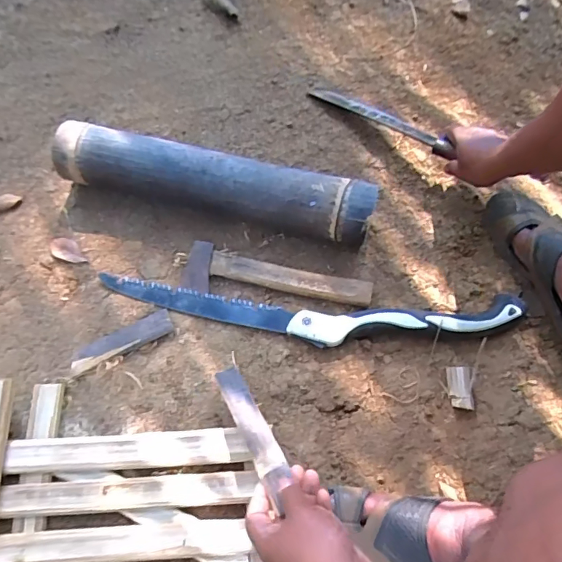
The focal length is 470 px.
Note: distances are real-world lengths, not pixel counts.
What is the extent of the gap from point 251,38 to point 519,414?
817 mm

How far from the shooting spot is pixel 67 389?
61.4 cm

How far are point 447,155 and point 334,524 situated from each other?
555 mm

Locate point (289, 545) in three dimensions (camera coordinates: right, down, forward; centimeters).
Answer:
(0.7, 22.1, 39.1)

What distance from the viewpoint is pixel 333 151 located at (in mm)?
802

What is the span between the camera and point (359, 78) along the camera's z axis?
2.881 feet

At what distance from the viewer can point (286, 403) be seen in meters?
0.632

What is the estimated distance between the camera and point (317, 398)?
637 mm

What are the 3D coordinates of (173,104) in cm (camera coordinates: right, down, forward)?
(-19.1, -31.5, 83.7)

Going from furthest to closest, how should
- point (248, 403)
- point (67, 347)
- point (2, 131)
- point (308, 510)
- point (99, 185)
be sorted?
point (2, 131) > point (99, 185) > point (67, 347) > point (248, 403) > point (308, 510)

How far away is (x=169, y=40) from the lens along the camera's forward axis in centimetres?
93.0

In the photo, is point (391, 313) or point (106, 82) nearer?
point (391, 313)

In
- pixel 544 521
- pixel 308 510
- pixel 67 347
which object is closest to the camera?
pixel 544 521

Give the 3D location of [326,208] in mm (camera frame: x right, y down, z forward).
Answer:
(63, -101, 652)

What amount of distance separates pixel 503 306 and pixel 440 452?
8.71 inches

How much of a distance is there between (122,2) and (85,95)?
27.6 centimetres

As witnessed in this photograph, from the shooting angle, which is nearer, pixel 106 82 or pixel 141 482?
pixel 141 482

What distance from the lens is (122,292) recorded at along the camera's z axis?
0.681 meters

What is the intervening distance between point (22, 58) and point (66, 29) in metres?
0.110

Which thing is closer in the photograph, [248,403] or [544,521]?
[544,521]

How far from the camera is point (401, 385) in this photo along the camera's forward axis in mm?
646

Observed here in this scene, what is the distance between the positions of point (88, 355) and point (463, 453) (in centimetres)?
51.6

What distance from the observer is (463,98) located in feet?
2.821
